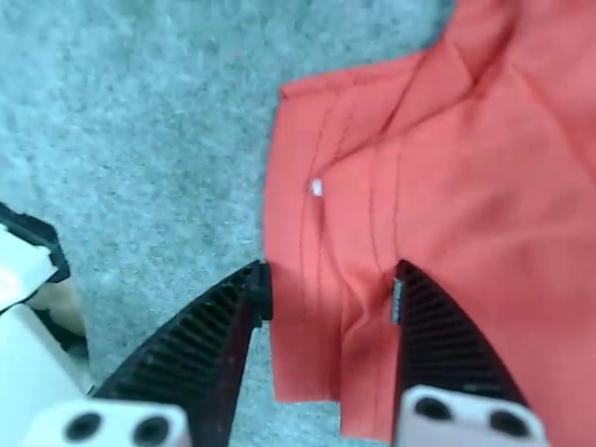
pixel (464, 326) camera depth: 9cm.
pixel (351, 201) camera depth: 11cm.
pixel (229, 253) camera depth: 13cm.
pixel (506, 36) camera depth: 9cm.
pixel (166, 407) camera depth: 8cm.
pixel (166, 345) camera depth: 9cm.
